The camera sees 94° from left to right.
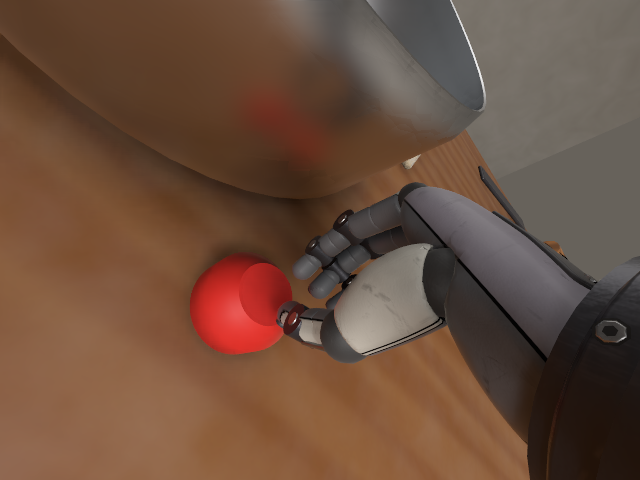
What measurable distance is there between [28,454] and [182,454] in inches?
2.21

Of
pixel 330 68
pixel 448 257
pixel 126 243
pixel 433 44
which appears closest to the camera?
pixel 448 257

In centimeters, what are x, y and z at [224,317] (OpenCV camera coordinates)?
(-4.7, 3.8, 14.9)

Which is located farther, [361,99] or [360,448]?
[360,448]

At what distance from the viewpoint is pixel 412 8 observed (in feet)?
1.110

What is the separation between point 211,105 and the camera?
0.127m

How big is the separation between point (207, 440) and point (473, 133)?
5.237 m

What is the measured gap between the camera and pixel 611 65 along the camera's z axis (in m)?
3.531

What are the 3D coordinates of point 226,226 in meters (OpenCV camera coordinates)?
(-0.061, -0.009, 0.197)

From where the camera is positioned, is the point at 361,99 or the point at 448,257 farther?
the point at 361,99

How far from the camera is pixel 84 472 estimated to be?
115mm

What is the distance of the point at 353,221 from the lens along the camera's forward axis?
0.458 ft

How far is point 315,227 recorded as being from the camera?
25.8 cm

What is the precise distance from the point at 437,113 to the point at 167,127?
130 millimetres

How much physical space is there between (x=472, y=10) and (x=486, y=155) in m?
1.930

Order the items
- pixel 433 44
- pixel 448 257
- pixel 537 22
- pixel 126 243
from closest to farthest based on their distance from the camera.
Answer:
pixel 448 257
pixel 126 243
pixel 433 44
pixel 537 22

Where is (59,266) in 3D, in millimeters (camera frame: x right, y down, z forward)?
(-113, 12, 131)

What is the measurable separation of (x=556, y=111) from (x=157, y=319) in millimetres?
5310

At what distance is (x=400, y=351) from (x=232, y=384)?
0.172 meters

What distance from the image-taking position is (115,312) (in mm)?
139

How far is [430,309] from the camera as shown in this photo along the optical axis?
77 millimetres

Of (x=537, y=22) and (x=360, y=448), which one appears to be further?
(x=537, y=22)

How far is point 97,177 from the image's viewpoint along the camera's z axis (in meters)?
0.153
